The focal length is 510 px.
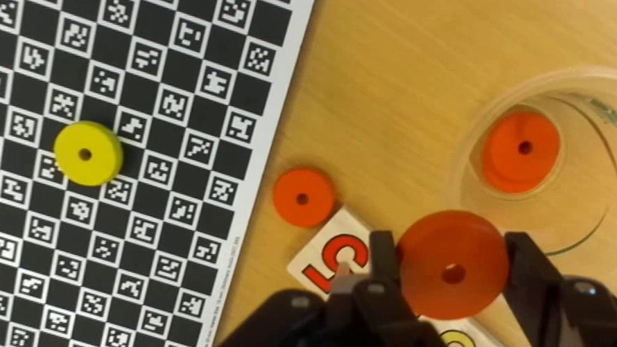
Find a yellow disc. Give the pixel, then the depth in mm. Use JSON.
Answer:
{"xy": [74, 144], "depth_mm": 301}

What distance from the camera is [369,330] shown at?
10.5 centimetres

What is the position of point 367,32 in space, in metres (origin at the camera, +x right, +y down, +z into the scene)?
(0.033, -0.078, 0.281)

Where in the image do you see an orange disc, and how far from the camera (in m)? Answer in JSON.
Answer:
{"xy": [453, 237], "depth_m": 0.149}

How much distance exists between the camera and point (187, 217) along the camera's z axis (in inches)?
12.41

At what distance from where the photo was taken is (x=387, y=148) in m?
0.293

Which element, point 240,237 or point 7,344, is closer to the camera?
point 240,237

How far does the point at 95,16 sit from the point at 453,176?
21.7cm

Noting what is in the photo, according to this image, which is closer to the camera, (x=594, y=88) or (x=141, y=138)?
(x=594, y=88)

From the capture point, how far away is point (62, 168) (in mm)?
305

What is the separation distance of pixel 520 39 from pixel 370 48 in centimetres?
8.1

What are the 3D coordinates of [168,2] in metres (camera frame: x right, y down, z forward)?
(-0.074, -0.092, 0.286)

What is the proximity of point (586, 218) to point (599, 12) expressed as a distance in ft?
0.373

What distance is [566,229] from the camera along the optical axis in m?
0.284

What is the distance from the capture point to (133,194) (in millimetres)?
315

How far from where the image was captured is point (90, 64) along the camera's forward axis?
299 mm

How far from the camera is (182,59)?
0.293 m

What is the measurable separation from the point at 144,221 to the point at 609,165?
0.274 m

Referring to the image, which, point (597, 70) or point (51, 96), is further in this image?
point (51, 96)
